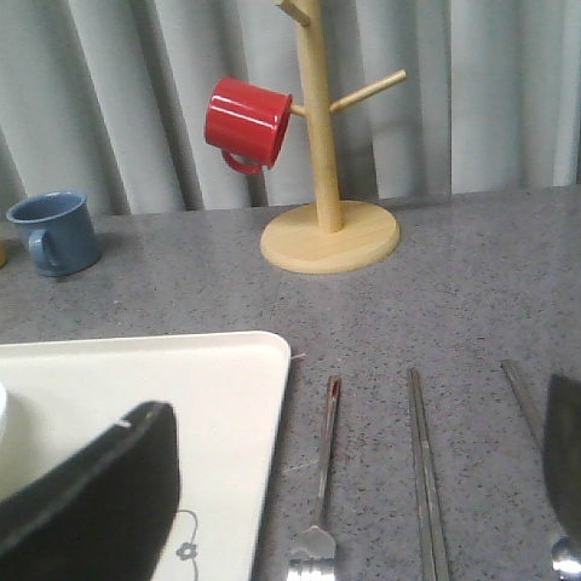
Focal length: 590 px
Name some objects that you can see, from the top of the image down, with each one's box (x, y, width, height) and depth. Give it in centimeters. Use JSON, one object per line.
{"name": "wooden mug rack", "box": [260, 0, 147, 274], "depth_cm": 61.9}
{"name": "red mug", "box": [205, 77, 87, 97], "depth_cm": 53.4}
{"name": "blue mug", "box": [6, 190, 94, 86], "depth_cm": 58.6}
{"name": "chopstick", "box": [408, 368, 41, 213], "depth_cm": 31.5}
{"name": "fork", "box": [287, 376, 54, 205], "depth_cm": 32.7}

